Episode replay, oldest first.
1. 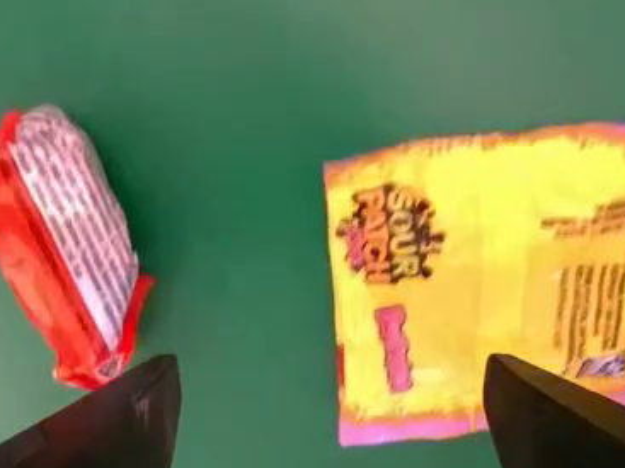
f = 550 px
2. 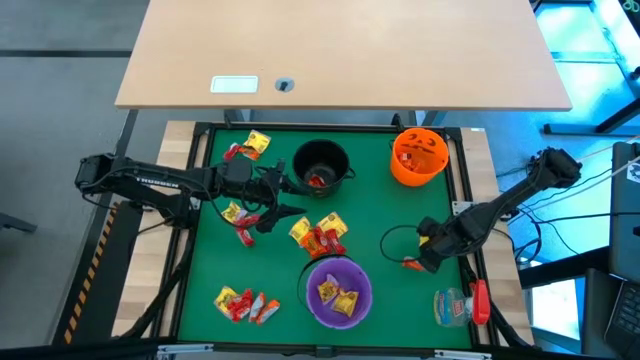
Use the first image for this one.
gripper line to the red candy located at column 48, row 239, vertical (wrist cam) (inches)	up 1.0
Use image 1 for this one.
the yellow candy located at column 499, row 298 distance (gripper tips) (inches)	2.0
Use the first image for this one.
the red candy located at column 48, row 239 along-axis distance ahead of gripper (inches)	0.6
